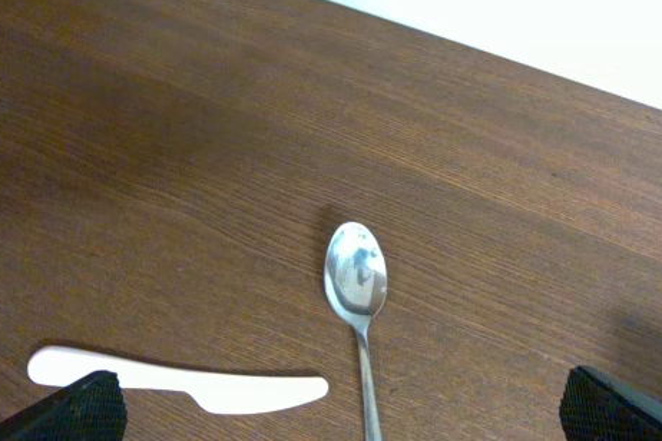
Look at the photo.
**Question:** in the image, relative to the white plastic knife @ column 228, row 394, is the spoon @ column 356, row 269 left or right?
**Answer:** right

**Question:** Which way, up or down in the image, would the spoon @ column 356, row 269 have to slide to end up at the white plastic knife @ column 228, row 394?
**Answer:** down

